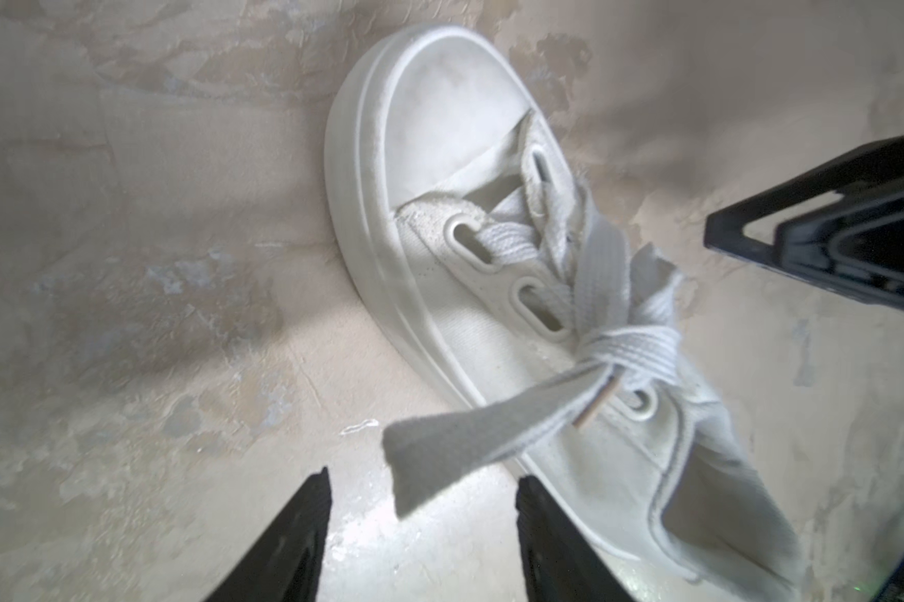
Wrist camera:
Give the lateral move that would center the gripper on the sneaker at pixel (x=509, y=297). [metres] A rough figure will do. right by 0.03 m
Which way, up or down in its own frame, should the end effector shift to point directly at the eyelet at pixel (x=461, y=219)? up
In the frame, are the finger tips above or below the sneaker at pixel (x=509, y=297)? below
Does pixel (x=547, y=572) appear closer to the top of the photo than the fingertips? no
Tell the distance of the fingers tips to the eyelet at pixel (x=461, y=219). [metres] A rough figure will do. 0.08 m
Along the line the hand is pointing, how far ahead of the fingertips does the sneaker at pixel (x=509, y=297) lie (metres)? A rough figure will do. 0.05 m
